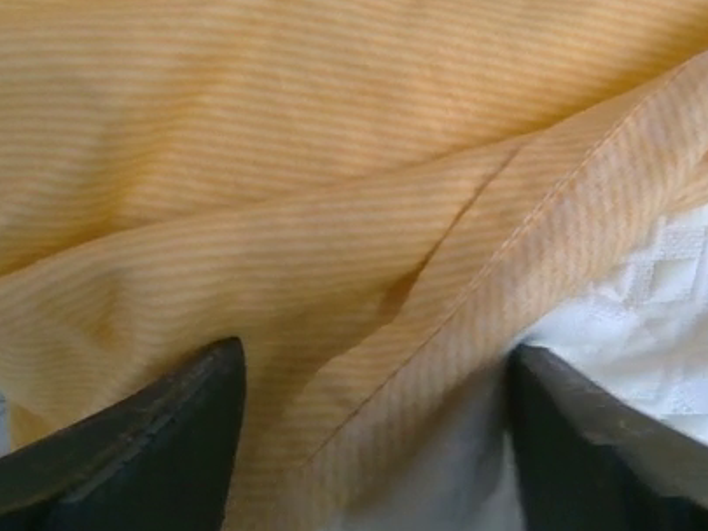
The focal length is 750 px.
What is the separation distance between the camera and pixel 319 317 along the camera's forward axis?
0.130m

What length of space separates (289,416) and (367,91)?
5.7 centimetres

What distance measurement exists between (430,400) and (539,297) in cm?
2.5

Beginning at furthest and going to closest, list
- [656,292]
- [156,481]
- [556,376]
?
[656,292] > [556,376] > [156,481]

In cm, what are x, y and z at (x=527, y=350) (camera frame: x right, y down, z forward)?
(3.0, 1.5, 13.3)

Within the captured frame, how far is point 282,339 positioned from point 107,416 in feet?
0.117

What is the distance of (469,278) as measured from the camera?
4.89 inches

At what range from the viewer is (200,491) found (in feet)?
0.390

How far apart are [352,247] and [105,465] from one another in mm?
55

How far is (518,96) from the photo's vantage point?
0.135 meters

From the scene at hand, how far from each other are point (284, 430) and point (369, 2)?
74mm

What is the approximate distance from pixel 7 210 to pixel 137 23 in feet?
0.126

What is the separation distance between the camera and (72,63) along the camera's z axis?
122 millimetres

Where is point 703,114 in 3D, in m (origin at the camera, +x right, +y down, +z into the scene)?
(0.060, -0.026, 0.128)

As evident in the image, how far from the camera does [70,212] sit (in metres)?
0.130

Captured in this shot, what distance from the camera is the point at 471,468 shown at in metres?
0.129

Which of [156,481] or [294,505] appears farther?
[294,505]

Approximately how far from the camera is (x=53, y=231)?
13.1 cm

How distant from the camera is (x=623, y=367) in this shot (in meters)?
0.138

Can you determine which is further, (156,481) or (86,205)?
(86,205)

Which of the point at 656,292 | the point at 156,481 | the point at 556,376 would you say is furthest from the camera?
the point at 656,292

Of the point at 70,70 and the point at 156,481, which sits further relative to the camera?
the point at 70,70

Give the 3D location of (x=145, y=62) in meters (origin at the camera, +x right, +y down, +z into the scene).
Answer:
(-0.034, -0.034, 0.123)
